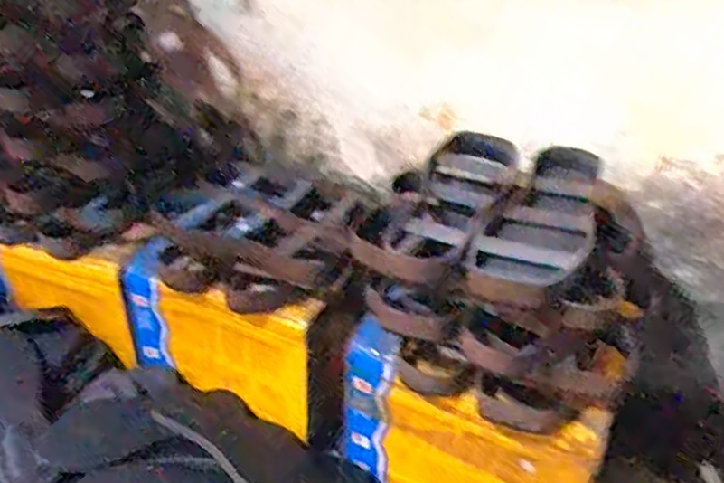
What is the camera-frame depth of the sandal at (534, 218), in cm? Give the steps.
Opposite edges: (596, 156), (492, 301)
True size across the view ≈ 16.8 cm
Apparent size = sqrt((596 - 492)^2 + (301 - 156)^2) = 178 px
Focal length ≈ 690 px
Distance from the camera = focal length * true size / apparent size = 690 * 16.8 / 178 = 65.1 cm
